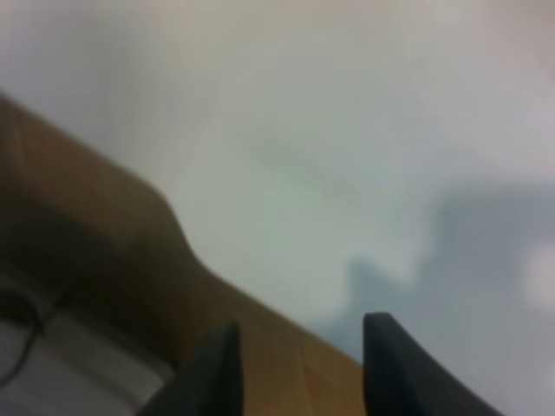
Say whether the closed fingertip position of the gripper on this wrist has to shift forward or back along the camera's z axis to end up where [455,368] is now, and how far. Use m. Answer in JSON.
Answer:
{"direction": "back", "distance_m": 0.030}

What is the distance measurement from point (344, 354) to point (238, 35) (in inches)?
7.83

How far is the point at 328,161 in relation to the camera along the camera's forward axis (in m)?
0.32

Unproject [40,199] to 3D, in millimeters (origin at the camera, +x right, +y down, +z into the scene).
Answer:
(-134, -5, 299)

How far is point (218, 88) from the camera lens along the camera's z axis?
0.32 meters

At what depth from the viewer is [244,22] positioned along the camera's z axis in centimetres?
32.4

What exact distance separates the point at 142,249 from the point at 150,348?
0.06 m

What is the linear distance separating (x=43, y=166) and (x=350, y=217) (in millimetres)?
179

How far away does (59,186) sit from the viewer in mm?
301

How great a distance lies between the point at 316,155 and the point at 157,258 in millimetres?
111

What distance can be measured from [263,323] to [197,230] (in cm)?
6.5

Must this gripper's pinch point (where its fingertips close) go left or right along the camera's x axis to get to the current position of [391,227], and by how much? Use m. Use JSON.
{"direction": "right", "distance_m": 0.065}

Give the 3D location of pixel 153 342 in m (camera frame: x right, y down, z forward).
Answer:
(-0.069, 0.074, 0.294)

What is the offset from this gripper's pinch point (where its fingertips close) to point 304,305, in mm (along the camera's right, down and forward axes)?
(12, 26, 184)

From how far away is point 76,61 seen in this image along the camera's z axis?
31.1 centimetres

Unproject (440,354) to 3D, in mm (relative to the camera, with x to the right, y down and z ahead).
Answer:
(29, 26, 96)

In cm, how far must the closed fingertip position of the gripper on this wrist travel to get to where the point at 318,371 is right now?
19.2

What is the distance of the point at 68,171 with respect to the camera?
0.992ft

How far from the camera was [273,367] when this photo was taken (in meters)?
0.30

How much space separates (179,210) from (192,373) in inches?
8.21

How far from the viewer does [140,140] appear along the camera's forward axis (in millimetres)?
308

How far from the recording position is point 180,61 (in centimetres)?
31.7
